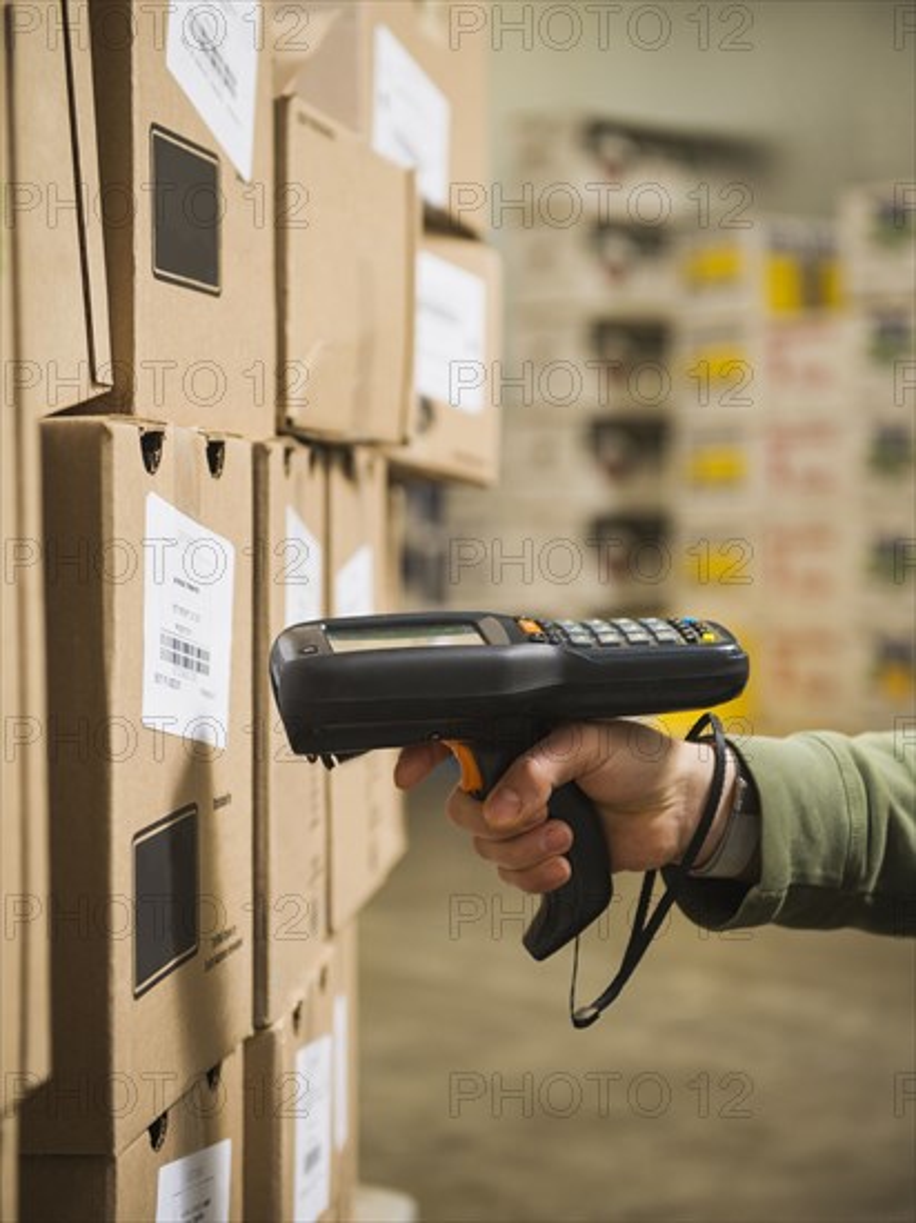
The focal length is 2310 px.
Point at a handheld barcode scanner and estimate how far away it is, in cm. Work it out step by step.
Location: (499, 706)
Edges: (272, 679), (739, 692)
Apparent size = √((739 - 272)² + (692 - 679)²) = 467 px
Physical size ≈ 21.9 cm
Distance from the camera = focal length · physical size / apparent size = 2310 · 21.9 / 467 = 108.3 cm
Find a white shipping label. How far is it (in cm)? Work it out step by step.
Location: (185, 625)
Edges: (178, 510), (192, 737)
Apparent size = √((192 - 178)² + (737 - 510)²) = 227 px
Physical size ≈ 10.7 cm
Distance from the camera = focal length · physical size / apparent size = 2310 · 10.7 / 227 = 108.9 cm
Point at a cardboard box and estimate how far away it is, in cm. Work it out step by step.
Location: (143, 772)
Edges: (123, 1146), (156, 425)
Apparent size = √((156 - 123)² + (1146 - 425)²) = 722 px
Physical size ≈ 32.5 cm
Distance from the camera = focal length · physical size / apparent size = 2310 · 32.5 / 722 = 104.0 cm
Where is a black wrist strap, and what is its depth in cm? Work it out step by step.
Location: (648, 883)
Edges: (590, 1026), (721, 723)
Apparent size = √((721 - 590)² + (1026 - 723)²) = 330 px
Physical size ≈ 17.4 cm
Distance from the camera = focal length · physical size / apparent size = 2310 · 17.4 / 330 = 121.8 cm
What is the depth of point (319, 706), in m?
1.03
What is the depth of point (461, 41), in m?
1.64
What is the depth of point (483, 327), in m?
1.69
